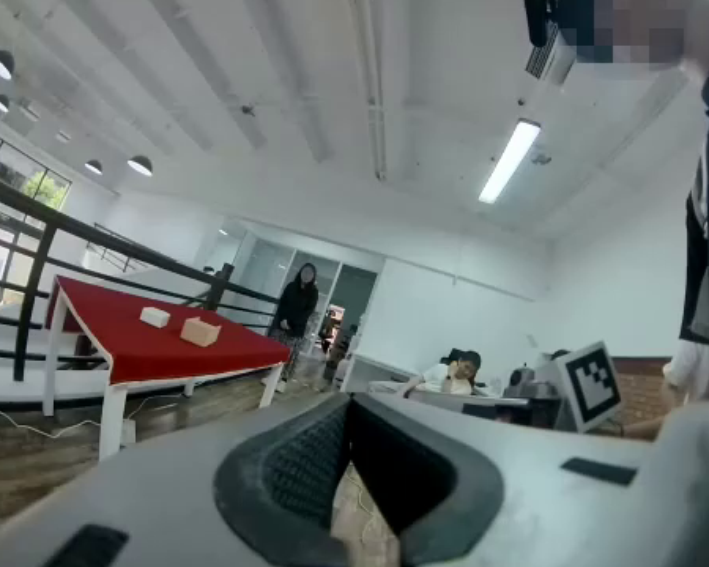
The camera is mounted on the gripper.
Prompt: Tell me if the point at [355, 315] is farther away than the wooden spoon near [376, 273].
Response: Can't see any wooden spoon.

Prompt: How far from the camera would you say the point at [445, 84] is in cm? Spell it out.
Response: One hundred ninety-one centimetres.

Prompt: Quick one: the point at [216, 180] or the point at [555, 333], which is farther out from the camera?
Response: The point at [216, 180].

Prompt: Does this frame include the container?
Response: Yes.

